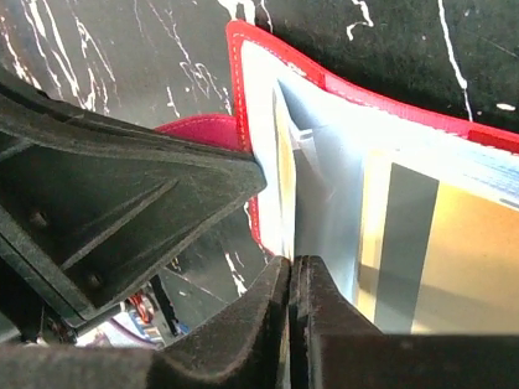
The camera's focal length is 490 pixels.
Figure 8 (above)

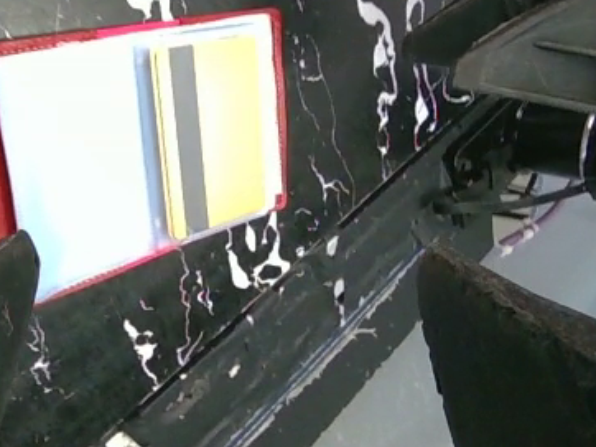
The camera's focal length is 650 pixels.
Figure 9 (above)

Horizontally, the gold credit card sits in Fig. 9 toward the left.
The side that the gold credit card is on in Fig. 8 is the right.
